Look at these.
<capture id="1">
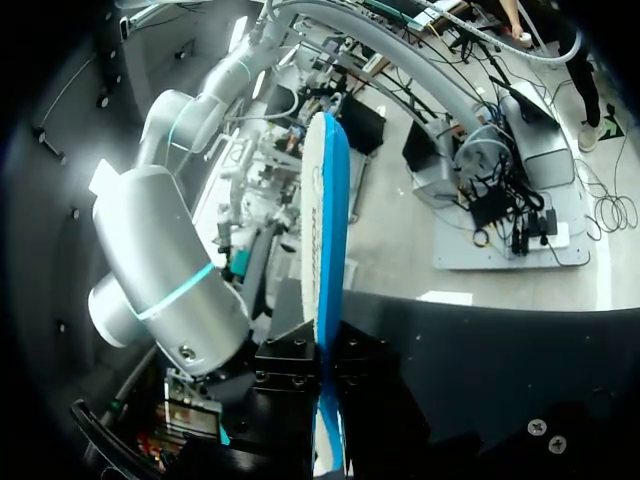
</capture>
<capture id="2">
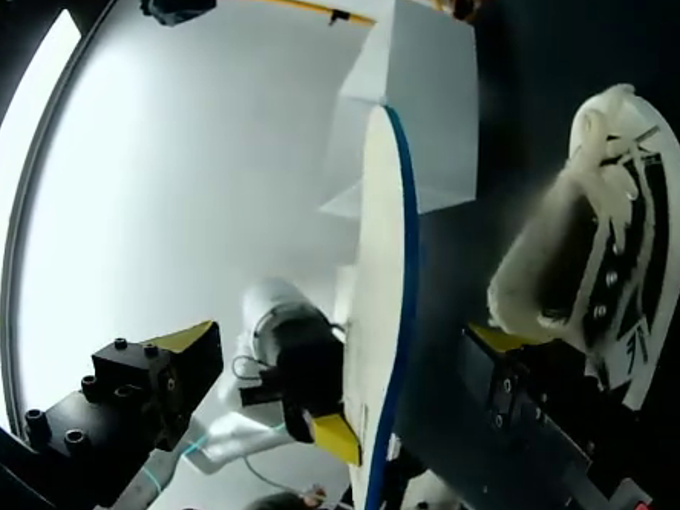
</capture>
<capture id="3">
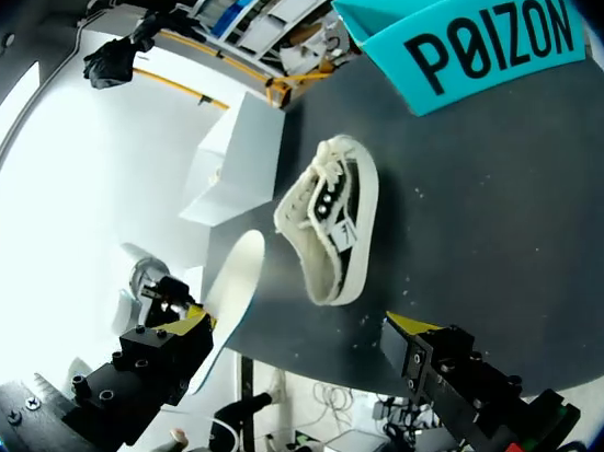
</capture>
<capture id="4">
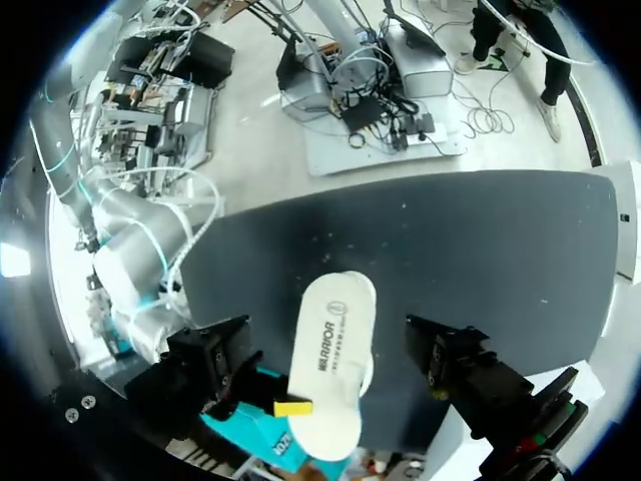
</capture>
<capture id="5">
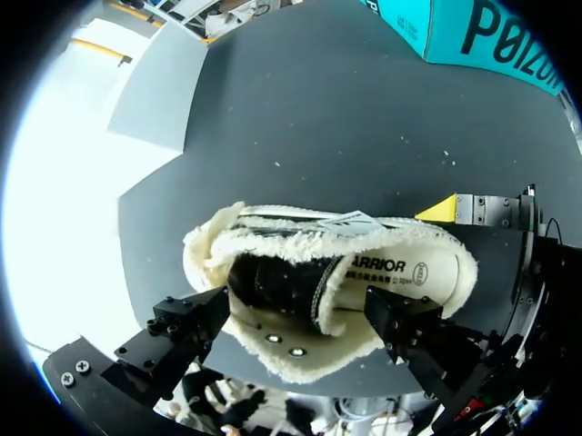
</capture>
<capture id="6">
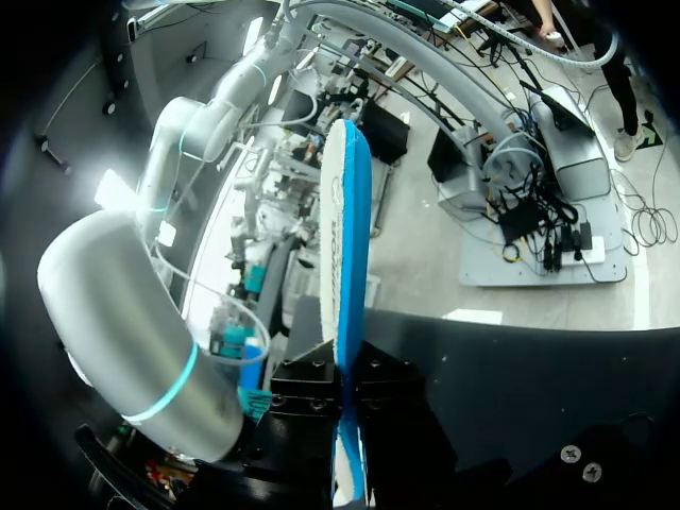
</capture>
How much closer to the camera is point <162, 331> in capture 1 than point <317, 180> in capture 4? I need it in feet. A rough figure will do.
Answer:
3 feet
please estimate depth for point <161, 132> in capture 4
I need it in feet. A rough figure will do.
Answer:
5 feet
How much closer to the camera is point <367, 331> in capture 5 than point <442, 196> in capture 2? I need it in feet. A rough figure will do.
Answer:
1 foot
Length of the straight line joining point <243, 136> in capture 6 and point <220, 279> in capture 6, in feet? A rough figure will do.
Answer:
12 feet
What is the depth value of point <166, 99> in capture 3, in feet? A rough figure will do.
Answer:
5 feet
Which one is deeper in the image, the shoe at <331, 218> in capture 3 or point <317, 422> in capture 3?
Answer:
point <317, 422> in capture 3
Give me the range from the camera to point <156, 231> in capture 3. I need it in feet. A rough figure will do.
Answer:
4 feet
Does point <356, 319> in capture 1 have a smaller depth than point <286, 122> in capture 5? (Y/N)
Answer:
N
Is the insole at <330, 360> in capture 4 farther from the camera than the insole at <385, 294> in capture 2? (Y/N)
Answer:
Y
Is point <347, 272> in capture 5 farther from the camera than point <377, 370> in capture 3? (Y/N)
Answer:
N
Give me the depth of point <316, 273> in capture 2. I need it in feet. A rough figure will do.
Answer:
5 feet
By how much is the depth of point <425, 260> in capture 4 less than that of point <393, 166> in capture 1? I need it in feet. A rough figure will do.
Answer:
5 feet
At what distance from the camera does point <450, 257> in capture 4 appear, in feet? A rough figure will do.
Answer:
1 foot
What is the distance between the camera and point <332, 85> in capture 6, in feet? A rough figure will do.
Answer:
12 feet
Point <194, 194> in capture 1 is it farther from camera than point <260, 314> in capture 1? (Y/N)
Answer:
Y
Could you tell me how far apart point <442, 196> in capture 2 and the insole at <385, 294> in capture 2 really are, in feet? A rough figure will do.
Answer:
1 foot
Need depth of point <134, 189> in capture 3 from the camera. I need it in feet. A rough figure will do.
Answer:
4 feet
